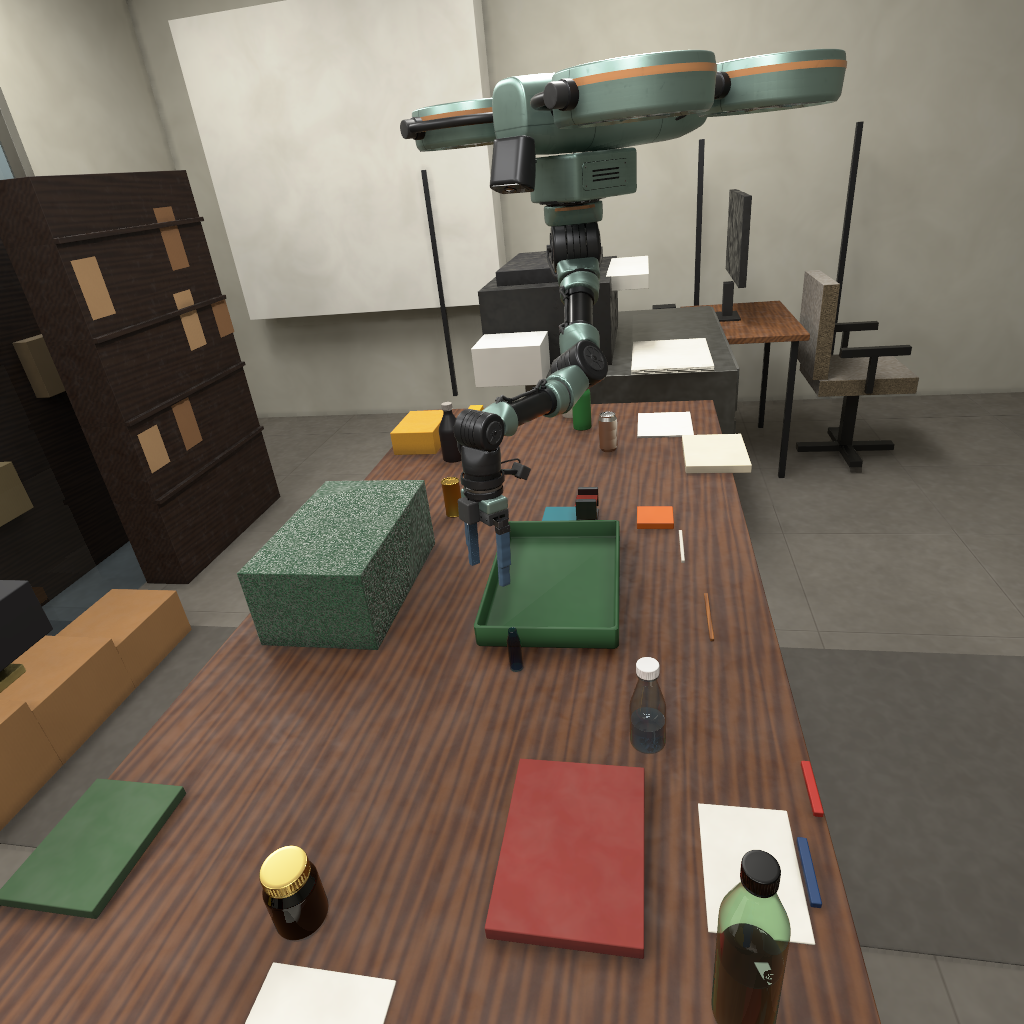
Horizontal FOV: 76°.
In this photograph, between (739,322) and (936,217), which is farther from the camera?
(936,217)

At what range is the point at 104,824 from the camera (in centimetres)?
99.2

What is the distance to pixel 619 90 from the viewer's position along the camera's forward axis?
0.919m

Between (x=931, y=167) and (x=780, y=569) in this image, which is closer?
(x=780, y=569)

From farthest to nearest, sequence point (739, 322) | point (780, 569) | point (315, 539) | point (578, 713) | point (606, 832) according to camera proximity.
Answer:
point (739, 322), point (780, 569), point (315, 539), point (578, 713), point (606, 832)

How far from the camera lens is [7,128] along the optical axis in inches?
94.25

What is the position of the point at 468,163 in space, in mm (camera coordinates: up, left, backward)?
(2051, 256, -3879)

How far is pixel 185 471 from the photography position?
3.049m

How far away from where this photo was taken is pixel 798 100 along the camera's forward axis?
1085 millimetres

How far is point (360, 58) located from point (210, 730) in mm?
3912

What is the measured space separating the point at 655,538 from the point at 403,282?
10.719 feet

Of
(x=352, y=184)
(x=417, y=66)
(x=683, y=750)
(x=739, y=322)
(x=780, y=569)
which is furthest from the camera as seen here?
(x=352, y=184)

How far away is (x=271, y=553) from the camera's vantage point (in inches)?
53.15

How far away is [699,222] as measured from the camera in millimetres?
3800

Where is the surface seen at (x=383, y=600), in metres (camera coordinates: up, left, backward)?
(-0.181, 0.263, -1.352)

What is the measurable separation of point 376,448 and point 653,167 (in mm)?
2435

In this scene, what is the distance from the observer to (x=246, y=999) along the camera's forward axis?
77.4cm

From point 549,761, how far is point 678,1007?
1.155 ft

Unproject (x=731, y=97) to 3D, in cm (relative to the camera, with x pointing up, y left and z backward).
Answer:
(69.8, -36.9, -111.0)

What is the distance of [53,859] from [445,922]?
586 millimetres

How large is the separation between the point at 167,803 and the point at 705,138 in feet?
13.714

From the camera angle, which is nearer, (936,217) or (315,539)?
(315,539)

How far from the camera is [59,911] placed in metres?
0.886
